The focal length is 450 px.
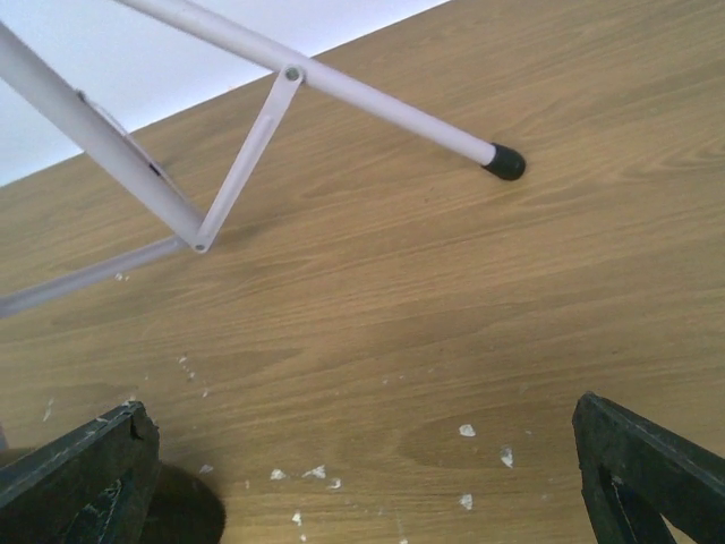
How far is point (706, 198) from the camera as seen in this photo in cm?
23.3

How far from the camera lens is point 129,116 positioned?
1.918ft

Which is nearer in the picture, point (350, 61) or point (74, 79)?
point (350, 61)

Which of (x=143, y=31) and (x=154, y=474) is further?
(x=143, y=31)

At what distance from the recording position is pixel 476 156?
0.271 meters

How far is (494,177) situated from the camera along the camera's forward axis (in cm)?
29.8

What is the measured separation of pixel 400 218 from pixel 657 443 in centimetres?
24.9

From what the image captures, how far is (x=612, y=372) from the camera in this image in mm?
204

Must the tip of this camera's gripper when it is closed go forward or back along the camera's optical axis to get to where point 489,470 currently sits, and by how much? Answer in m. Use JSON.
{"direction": "forward", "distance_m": 0.105}

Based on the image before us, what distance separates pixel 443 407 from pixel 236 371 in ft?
0.458

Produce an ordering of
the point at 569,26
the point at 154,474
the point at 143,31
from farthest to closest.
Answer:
the point at 143,31 → the point at 569,26 → the point at 154,474

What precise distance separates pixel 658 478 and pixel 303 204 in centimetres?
31.8

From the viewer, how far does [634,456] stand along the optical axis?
0.074m

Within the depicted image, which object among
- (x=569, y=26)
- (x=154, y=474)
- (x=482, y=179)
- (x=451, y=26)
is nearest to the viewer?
(x=154, y=474)

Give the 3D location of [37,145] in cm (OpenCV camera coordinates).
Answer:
(-46.5, -18.2, 62.4)

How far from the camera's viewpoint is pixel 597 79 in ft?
1.025

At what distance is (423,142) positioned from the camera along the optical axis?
34.6cm

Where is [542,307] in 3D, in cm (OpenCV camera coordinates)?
(9.4, 1.8, 23.5)

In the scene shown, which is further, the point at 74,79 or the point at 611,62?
the point at 74,79

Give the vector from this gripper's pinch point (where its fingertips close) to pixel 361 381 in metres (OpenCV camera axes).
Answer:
(-0.002, 0.028, 0.155)

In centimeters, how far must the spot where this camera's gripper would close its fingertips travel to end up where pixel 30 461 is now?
5.9

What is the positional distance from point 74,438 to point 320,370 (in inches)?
7.65

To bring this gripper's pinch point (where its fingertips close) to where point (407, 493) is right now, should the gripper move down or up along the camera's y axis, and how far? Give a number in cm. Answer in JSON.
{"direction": "down", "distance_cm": 7.1}

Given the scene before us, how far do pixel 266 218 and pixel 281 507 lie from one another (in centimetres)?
22.1

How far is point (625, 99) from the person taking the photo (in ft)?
0.960

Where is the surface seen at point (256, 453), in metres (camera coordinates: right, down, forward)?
(-0.061, 0.102, 0.250)

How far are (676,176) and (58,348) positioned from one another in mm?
473
